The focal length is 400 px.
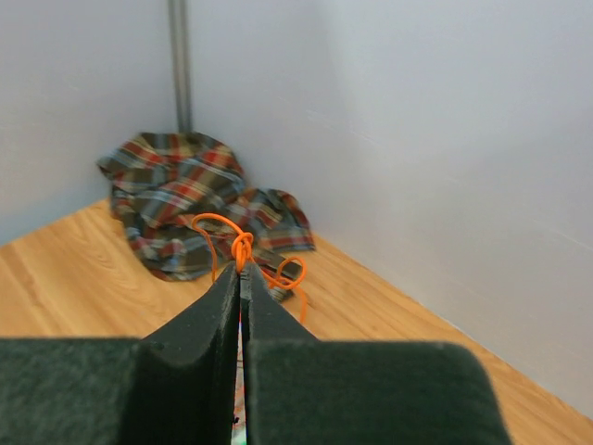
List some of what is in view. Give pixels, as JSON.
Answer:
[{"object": "orange cable", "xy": [242, 247]}]

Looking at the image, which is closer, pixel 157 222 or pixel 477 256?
pixel 477 256

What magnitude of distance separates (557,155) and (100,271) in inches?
26.10

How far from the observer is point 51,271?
2.081ft

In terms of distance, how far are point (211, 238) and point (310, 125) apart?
0.853 feet

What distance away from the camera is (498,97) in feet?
1.535

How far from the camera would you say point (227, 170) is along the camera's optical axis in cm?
80.1

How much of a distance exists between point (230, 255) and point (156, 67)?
0.411 m

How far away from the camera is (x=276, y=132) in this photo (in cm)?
72.8

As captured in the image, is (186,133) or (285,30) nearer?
(285,30)

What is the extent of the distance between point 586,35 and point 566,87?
48mm

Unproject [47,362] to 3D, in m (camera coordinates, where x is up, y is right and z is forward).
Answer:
(-0.011, -0.020, 0.031)

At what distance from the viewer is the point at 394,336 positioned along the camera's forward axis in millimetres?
632

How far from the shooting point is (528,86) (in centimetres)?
44.5

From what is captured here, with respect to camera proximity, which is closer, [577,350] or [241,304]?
[241,304]

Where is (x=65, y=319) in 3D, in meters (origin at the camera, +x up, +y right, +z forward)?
(-0.147, -0.351, 0.574)

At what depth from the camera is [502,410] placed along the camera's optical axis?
569mm

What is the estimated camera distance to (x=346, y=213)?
0.704 meters
